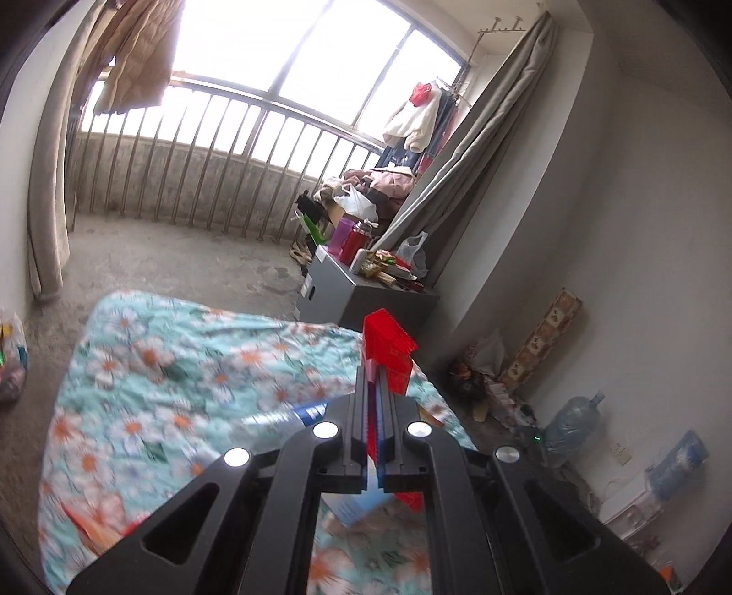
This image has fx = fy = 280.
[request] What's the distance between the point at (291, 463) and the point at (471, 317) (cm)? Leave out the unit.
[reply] 154
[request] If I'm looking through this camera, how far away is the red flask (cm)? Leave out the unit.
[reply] 119
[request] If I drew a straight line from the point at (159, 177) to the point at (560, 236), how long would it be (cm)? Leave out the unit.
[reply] 284
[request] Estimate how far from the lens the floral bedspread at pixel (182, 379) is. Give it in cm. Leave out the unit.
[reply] 29
